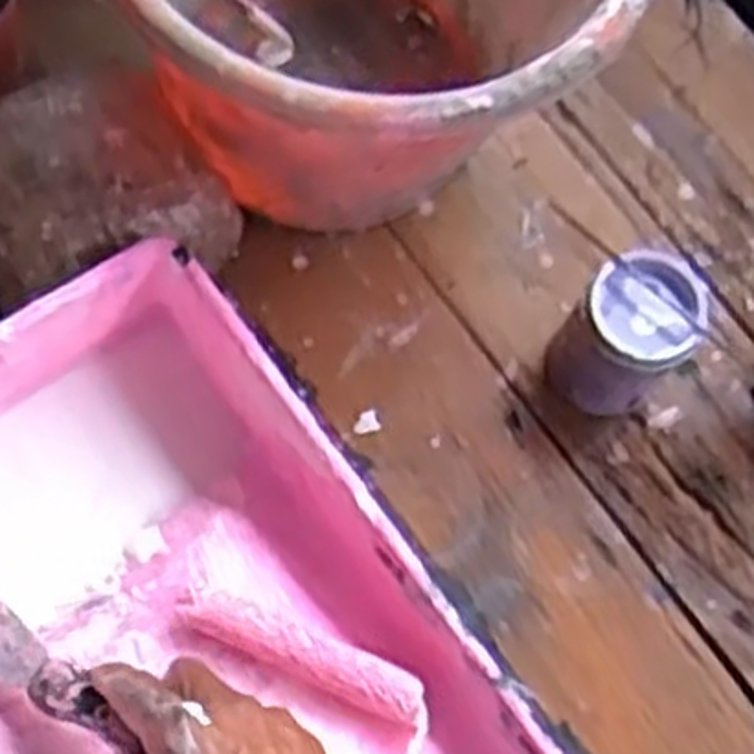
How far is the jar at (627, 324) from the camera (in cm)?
63.3
